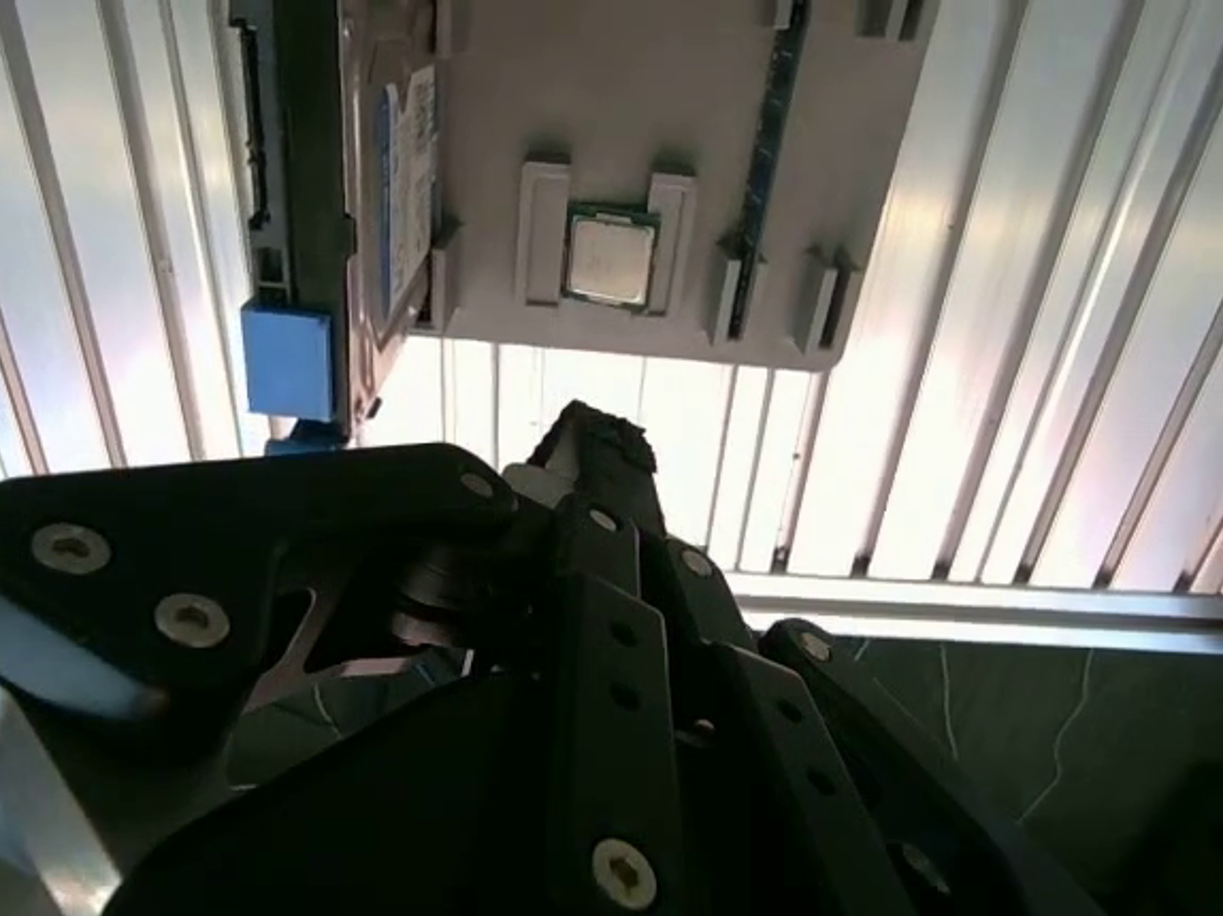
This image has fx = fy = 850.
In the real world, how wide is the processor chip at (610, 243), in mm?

32

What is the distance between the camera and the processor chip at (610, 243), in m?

0.32

